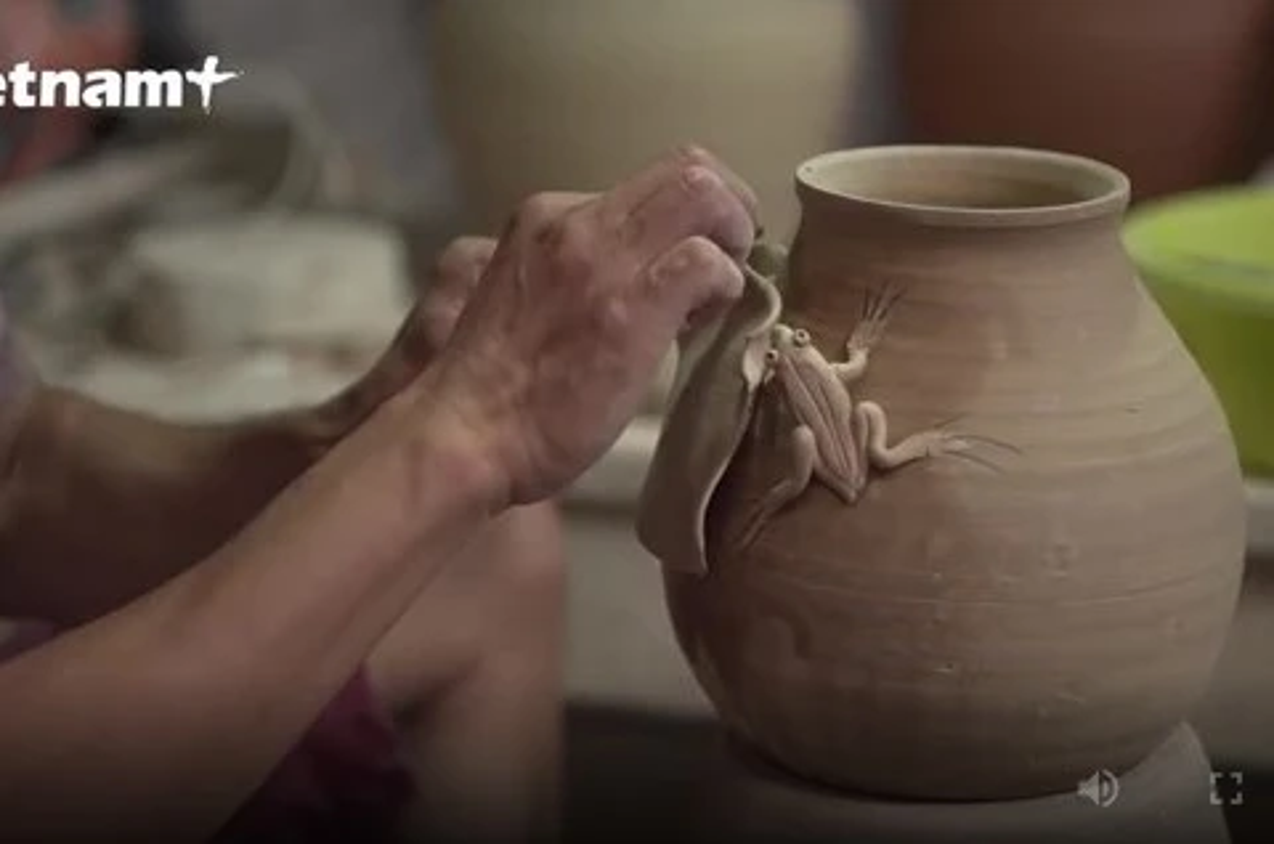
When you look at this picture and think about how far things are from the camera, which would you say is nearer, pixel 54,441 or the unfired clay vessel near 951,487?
the unfired clay vessel near 951,487

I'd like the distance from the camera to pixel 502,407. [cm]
126.2 cm

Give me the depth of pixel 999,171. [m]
1.386 m

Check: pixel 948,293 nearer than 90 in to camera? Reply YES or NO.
YES

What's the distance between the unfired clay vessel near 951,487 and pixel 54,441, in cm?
43.7 cm

